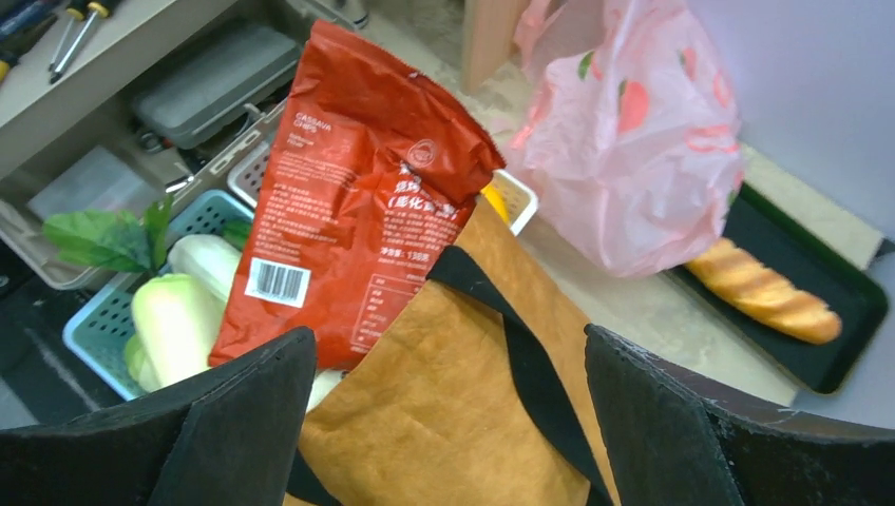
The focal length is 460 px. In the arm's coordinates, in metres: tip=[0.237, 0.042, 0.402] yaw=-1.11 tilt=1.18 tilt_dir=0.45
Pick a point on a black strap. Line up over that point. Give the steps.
Black strap: pixel (529, 349)
Going straight down, the gripper lands at: (444, 390)
Offset right in the image ≈ 0.059 m
Offset up in the image ≈ 0.026 m
Image right, in the arm's axes = (cos(yaw), sin(yaw)) = (cos(-1.11), sin(-1.11)) = (0.445, -0.896)
Image up, in the arm's axes = (-sin(yaw), cos(yaw)) = (0.896, 0.445)
Move = offset right × image right + offset up × image up = 0.059 × (0.445, -0.896) + 0.026 × (0.896, 0.445) = (0.050, -0.041) m
Target = tip + move = (0.237, 0.042) + (0.050, -0.041) = (0.287, 0.001) m
Distance to move = √(0.050² + (-0.041)²) = 0.065 m
Lined up already (within 0.02 m)? 0.065 ≥ 0.02, so no
